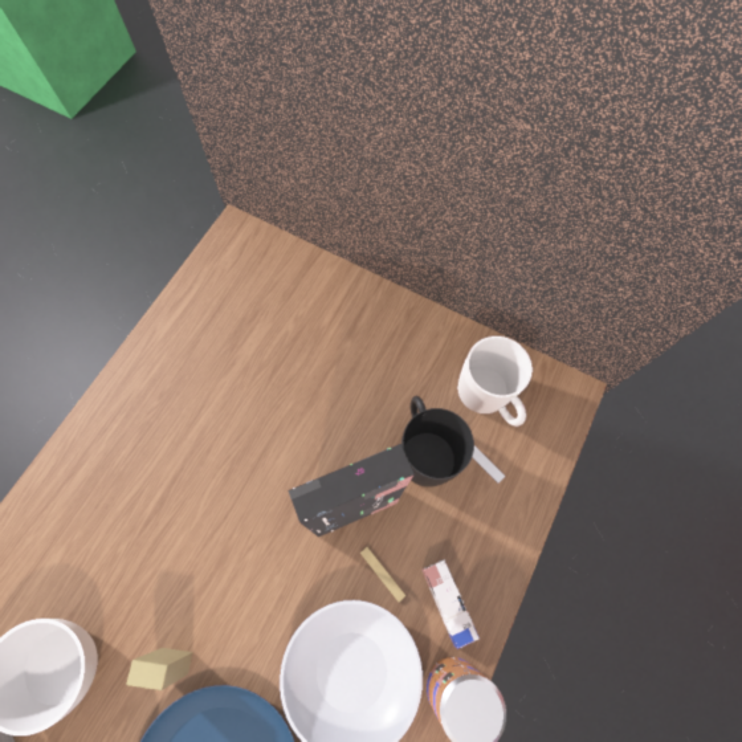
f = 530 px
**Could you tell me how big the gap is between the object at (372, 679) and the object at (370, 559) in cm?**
3

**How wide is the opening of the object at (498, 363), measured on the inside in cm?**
8

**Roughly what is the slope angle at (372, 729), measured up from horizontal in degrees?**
34

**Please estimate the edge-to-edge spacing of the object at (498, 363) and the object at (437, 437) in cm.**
5

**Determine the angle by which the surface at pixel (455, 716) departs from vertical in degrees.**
90

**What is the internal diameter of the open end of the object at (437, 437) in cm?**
8

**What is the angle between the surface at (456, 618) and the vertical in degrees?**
90

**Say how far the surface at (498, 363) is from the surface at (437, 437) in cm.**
14

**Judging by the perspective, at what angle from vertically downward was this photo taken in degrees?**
20

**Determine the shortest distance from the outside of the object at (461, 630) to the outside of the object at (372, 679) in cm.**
5

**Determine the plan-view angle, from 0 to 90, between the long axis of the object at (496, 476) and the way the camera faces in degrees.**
47

